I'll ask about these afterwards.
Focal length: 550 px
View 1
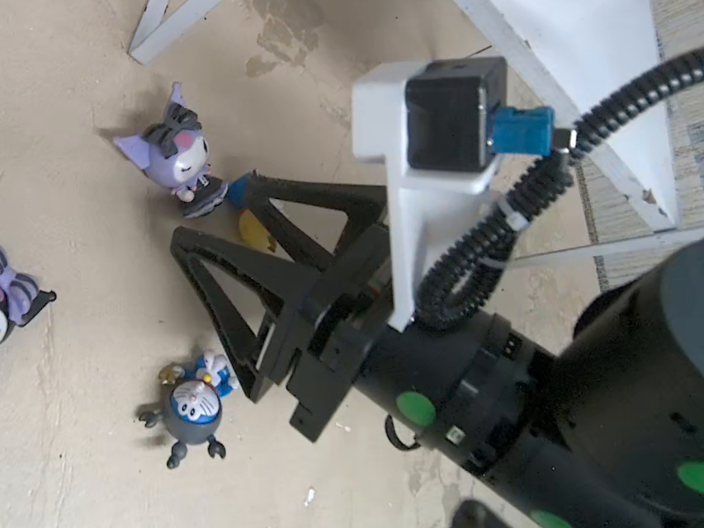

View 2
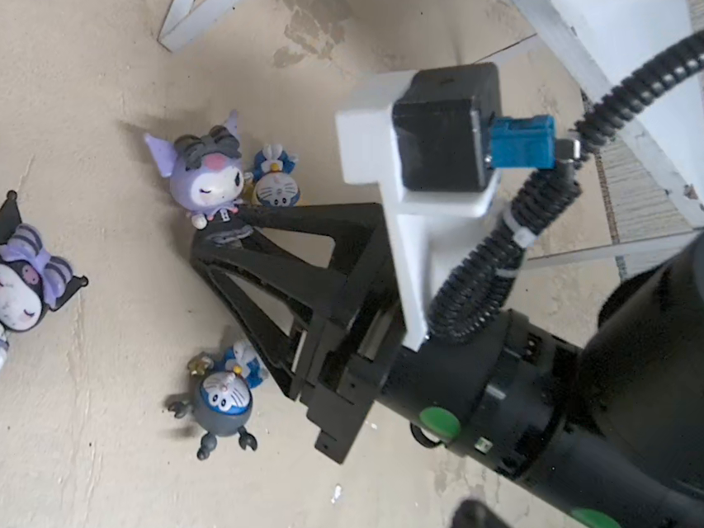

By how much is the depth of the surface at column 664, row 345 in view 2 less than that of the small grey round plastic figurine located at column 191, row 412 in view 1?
7.5cm
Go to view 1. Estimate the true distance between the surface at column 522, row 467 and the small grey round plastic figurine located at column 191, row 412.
around 13.7cm
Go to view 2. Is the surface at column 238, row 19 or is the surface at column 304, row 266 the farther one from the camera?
the surface at column 238, row 19
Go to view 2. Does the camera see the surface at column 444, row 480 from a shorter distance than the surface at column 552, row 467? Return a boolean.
false
